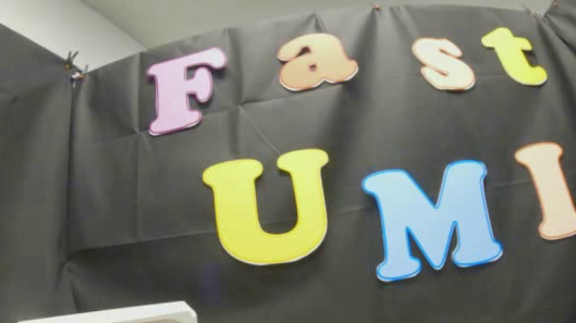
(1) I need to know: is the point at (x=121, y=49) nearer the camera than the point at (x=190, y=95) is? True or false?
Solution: False
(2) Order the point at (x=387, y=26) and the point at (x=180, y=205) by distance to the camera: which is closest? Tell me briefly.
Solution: Looks like the point at (x=180, y=205).
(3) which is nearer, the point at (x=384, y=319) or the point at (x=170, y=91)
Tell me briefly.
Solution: Pretty sure it's the point at (x=384, y=319).
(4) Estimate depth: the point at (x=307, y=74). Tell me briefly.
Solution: 1.11 m from the camera.
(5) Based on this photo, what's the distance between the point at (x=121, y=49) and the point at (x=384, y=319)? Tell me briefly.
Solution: roughly 3.21 m
